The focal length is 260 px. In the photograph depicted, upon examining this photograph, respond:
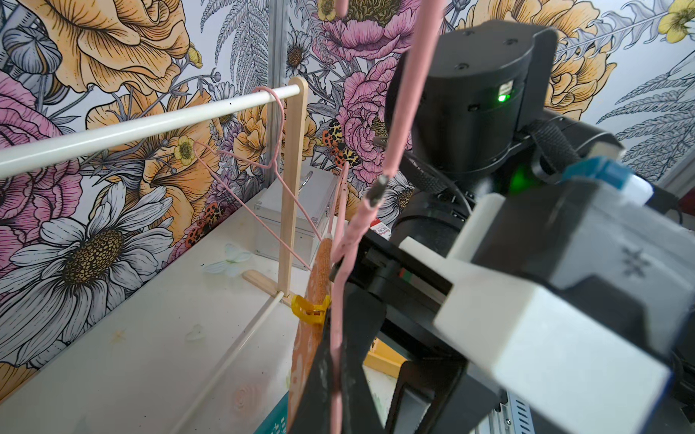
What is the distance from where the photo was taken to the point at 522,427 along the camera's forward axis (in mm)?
525

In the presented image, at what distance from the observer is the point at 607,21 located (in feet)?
1.721

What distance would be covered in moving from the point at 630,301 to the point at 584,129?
0.166m

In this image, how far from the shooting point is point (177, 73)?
1.603ft

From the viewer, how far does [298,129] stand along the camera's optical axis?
0.382 metres

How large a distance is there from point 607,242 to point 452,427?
10.0cm

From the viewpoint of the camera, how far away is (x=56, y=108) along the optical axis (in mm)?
339

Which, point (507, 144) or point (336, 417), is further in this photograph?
point (507, 144)

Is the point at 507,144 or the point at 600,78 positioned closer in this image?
the point at 507,144

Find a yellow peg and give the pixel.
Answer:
(307,308)

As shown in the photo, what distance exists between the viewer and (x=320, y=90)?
2.517ft

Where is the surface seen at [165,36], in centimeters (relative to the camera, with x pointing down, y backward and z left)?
(-30.3, -44.3, 32.7)

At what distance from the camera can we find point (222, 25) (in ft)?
1.796

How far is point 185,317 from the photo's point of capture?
53.8 centimetres

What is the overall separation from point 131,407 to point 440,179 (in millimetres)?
578

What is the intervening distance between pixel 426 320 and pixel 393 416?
50 mm

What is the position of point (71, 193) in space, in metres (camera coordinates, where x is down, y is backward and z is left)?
(-0.035, -0.388, 0.437)
